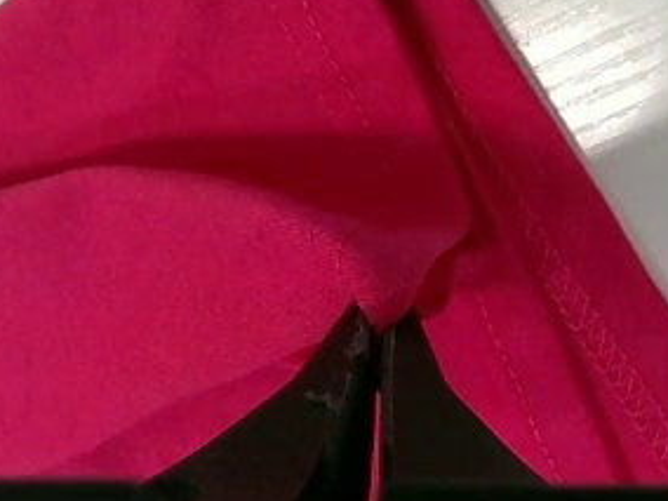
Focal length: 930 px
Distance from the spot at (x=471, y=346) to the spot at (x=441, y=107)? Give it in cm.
4.7 centimetres
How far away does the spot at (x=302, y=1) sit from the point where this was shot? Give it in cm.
16.8 centimetres
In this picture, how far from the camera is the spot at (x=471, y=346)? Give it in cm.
17.8 centimetres
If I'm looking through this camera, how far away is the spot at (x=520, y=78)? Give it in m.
0.156 metres
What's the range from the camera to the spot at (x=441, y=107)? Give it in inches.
6.4 inches
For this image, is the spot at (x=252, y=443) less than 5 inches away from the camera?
Yes
